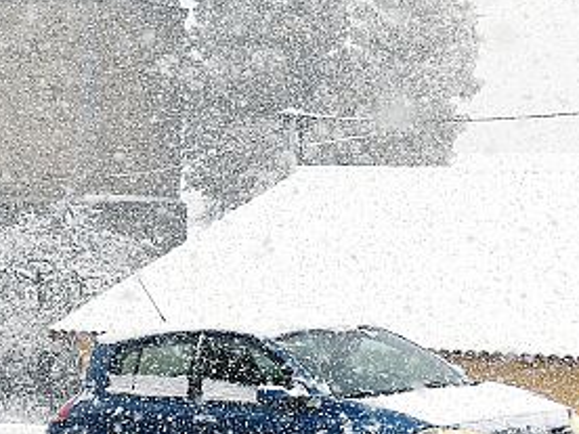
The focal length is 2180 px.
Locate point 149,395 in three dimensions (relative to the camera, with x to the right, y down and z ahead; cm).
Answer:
(-103, 132, 1614)

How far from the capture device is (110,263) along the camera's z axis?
58008 mm

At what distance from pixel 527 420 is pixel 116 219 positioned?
4573 cm

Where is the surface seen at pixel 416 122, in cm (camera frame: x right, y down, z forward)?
(363, -270, 6232)

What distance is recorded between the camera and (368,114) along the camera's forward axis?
62.4 metres

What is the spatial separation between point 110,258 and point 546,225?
2026 centimetres

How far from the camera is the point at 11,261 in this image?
2250 inches

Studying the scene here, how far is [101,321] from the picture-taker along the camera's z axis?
39781 millimetres

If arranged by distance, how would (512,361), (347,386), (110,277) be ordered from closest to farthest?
(347,386), (512,361), (110,277)

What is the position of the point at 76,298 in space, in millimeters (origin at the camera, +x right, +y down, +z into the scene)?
(-5498, 2111, 56441)

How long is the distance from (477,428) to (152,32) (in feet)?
161

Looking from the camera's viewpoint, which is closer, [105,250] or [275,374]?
[275,374]

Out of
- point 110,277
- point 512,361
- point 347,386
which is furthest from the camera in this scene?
point 110,277

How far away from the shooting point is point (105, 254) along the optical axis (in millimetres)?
58161

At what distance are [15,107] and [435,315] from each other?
26.5 m

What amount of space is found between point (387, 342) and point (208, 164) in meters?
48.0

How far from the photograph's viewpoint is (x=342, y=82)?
6295 centimetres

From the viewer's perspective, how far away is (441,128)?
62.5 meters

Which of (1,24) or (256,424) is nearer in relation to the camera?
(256,424)

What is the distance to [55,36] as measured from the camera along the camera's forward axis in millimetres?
60245

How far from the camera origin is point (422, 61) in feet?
209

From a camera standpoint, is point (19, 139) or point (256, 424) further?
point (19, 139)

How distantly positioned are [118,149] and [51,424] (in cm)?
4485
